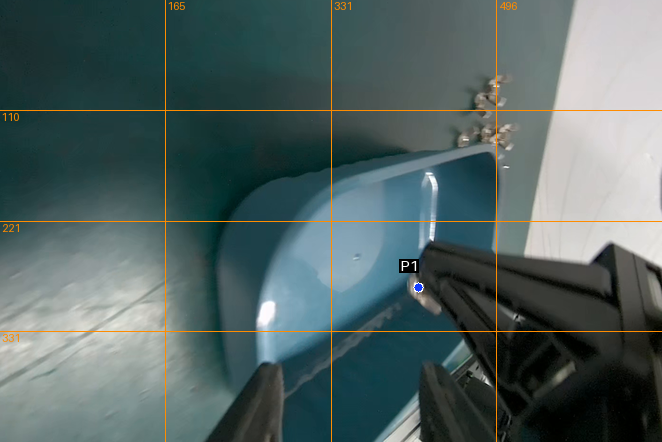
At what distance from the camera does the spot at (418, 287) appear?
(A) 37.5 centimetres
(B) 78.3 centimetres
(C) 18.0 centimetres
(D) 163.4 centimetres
(C) 18.0 centimetres

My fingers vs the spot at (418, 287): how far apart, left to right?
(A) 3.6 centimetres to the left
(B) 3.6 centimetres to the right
(B) 3.6 centimetres to the right

